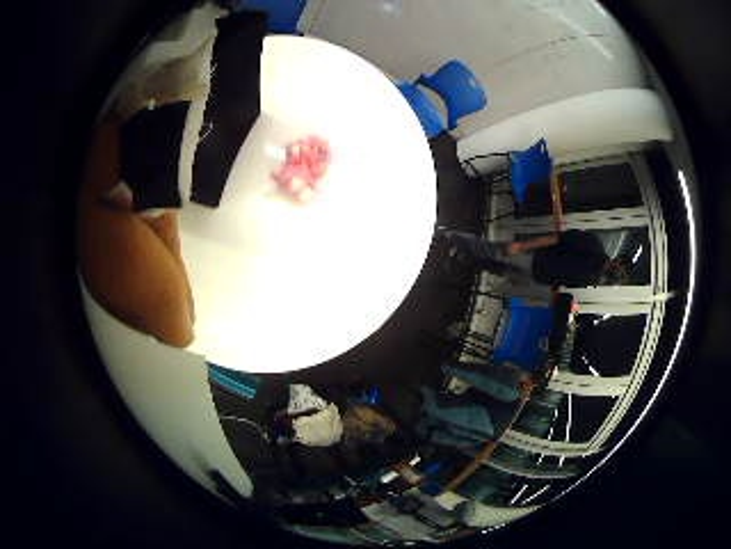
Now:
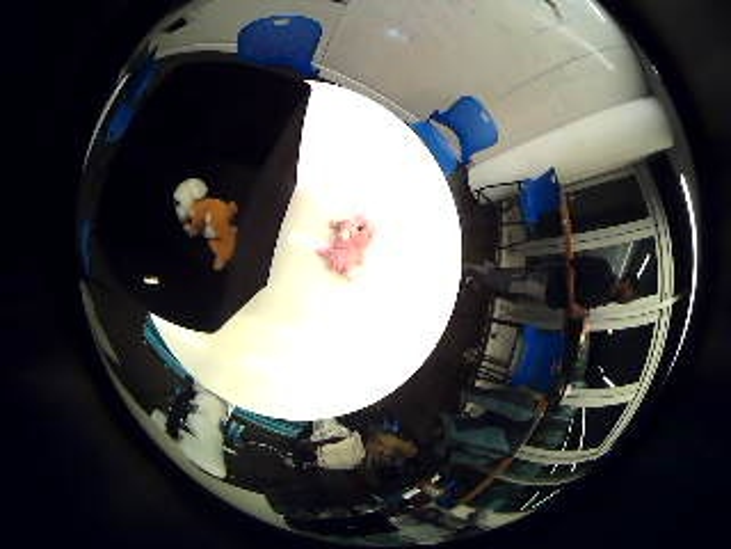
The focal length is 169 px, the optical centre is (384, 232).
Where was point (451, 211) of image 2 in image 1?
[425, 156]
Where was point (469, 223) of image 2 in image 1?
[455, 189]
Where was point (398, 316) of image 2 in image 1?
[359, 254]
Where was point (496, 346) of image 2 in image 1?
[481, 321]
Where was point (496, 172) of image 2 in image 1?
[486, 143]
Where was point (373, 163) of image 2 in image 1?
[341, 99]
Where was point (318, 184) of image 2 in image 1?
[281, 113]
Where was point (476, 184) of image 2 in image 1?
[464, 154]
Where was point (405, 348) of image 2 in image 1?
[368, 293]
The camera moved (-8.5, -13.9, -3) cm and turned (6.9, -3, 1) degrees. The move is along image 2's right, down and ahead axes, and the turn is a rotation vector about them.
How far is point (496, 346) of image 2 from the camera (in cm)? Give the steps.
In image 1: (481, 321)
Lens distortion: too large to triangulate
Depth by eye ≈ 174.2 cm
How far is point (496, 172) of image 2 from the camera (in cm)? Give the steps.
In image 1: (486, 143)
Lens distortion: too large to triangulate
Depth by eye ≈ 165.2 cm
